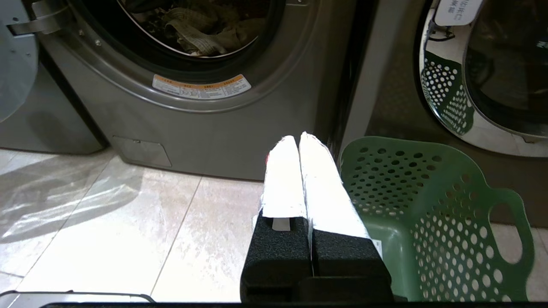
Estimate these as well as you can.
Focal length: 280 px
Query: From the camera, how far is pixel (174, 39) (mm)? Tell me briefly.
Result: The depth of pixel (174, 39) is 700 mm.
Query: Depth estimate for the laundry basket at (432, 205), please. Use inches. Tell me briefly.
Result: Relative to the camera, the laundry basket at (432, 205) sits at a depth of 26.1 in.
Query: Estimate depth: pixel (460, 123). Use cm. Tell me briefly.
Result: Looking through the camera, pixel (460, 123) is about 54.5 cm away.
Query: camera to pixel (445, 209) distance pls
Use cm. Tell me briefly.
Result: Looking through the camera, pixel (445, 209) is about 61.9 cm away.
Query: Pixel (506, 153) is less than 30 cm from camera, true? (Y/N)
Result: N
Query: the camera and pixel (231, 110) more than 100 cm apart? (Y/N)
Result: N
